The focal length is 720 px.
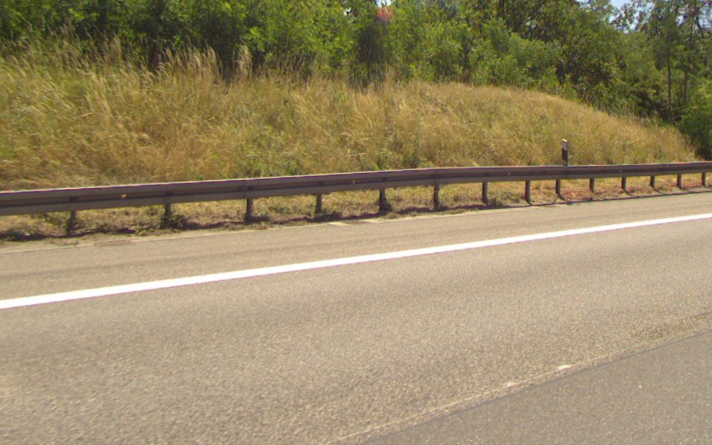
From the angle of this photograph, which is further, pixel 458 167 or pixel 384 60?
pixel 384 60

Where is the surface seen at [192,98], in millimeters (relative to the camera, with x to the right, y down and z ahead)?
(-3371, -2456, 14653)

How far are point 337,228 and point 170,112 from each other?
4.61 m

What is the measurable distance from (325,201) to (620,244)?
17.7 ft

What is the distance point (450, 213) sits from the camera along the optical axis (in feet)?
42.9

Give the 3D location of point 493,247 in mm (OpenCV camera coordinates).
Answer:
(1779, 308, 9287)

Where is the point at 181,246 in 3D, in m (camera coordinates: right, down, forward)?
(-2.24, 0.28, 9.39)

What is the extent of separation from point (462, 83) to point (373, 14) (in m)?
3.49

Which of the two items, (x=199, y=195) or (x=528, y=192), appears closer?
(x=199, y=195)

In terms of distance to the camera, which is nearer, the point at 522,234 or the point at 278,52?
the point at 522,234

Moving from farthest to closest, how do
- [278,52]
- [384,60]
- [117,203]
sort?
[384,60] → [278,52] → [117,203]

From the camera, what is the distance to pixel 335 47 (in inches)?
789

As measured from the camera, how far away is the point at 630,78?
41755mm

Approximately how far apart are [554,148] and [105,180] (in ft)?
39.3

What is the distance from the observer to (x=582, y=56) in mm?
32223

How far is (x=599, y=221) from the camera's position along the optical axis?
471 inches

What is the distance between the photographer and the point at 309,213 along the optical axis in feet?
39.9

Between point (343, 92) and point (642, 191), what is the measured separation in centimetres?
795

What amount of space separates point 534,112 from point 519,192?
589cm

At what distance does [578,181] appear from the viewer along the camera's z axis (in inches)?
700

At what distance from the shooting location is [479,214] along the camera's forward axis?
1303 cm

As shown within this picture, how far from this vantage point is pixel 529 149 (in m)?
18.8

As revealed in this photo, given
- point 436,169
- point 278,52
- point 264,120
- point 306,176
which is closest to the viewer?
point 306,176
